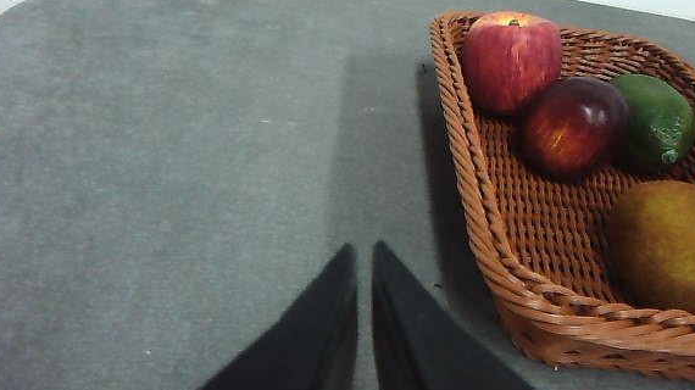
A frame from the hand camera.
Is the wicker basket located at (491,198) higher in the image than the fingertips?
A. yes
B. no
A

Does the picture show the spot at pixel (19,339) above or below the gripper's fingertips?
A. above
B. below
B

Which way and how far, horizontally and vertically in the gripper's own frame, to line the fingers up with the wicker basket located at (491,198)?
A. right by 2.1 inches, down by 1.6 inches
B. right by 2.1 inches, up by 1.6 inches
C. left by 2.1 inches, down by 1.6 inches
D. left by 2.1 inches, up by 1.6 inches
A

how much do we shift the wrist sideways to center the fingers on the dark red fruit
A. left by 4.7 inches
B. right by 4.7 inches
B

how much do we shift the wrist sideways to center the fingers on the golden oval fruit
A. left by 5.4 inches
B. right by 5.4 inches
B

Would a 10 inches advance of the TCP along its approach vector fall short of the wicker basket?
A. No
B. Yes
A

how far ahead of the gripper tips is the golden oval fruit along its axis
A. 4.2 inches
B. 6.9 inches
A

